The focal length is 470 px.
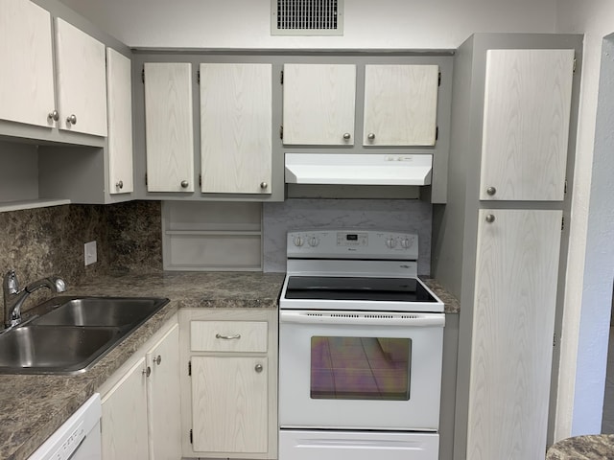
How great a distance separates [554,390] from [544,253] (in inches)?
26.0

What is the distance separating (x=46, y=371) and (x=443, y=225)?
6.19 ft

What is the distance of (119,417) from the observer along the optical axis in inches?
60.6

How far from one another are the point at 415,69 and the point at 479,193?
0.70 meters

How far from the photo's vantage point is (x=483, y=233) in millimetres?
2092

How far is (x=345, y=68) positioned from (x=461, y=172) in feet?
2.48

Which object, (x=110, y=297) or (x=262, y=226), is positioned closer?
(x=110, y=297)

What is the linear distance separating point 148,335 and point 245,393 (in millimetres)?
675

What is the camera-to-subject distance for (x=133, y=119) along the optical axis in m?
2.38

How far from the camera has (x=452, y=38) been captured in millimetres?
2529

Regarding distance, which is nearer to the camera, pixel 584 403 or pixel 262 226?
pixel 584 403

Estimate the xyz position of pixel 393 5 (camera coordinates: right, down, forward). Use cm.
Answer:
(47, -121, 253)

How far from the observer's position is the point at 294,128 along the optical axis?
2.35m

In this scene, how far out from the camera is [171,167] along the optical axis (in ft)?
7.89

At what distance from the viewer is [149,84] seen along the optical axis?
236 centimetres

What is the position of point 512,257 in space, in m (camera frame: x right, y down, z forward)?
(0.92, 0.12, 2.10)

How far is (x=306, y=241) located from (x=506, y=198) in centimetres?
108

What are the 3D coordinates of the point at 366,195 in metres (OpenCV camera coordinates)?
(0.34, -0.20, 2.71)

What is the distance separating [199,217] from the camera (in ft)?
9.04

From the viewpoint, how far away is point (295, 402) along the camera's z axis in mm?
2207

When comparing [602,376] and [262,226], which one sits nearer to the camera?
[602,376]
